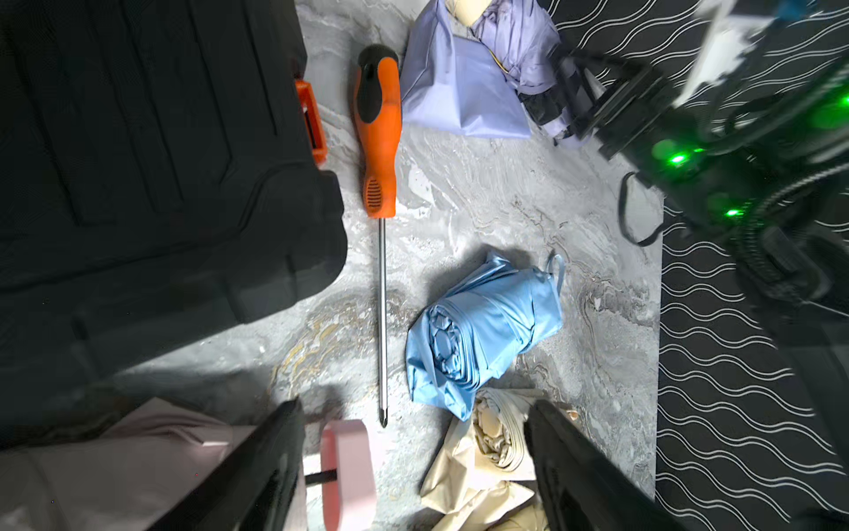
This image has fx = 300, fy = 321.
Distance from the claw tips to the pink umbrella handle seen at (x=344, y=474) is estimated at 4 in.
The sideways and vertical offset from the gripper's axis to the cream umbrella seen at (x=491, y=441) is 3 in right and 6 in down.
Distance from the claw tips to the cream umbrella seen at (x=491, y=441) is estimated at 8 in.
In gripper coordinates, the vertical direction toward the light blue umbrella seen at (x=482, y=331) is down.
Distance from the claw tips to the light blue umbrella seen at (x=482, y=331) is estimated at 6 in.
